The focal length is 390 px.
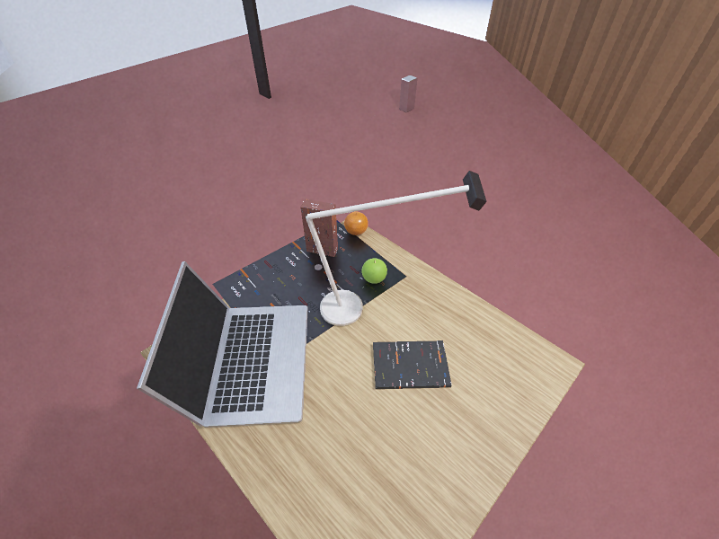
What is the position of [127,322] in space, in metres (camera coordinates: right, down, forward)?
(-1.187, 0.269, 2.009)

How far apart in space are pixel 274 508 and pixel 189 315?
43.7 cm

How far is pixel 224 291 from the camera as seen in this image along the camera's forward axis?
1.113 meters

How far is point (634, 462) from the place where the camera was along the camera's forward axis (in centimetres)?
155.1

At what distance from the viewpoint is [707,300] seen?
2102 mm

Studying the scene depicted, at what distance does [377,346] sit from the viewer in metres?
0.978

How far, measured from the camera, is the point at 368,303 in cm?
108.5

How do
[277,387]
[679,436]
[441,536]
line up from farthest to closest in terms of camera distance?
1. [679,436]
2. [277,387]
3. [441,536]

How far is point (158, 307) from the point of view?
207.2 cm

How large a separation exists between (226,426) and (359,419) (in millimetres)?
286

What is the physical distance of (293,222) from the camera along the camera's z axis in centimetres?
254.1

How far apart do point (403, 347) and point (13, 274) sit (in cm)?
243.1

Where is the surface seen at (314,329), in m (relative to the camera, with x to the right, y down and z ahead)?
(-0.118, 0.156, 1.026)

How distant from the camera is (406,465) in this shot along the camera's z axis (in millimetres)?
800

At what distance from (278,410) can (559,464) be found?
4.149ft

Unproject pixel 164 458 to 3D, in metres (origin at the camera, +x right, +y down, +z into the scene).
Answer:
(-0.773, 0.751, 1.561)

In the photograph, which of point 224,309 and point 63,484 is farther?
point 63,484

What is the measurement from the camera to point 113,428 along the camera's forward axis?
1641 mm

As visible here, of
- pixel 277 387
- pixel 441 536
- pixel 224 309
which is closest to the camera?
pixel 441 536

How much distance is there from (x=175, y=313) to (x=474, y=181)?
680 millimetres

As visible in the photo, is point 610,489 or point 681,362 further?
point 681,362

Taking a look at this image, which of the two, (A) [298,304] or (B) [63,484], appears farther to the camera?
(B) [63,484]

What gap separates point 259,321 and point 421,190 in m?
2.000
